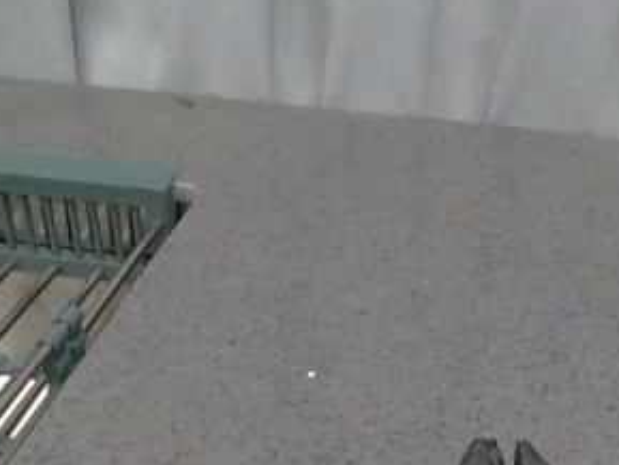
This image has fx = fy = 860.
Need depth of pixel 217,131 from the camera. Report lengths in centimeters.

Its depth is about 74 centimeters.

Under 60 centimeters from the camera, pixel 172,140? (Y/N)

N

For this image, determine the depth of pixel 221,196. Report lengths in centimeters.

Depth: 64 centimeters.

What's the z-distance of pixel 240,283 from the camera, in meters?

Maybe 0.53 meters.

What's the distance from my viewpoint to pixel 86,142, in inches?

Around 28 inches.

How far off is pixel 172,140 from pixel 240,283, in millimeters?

235 millimeters or so.

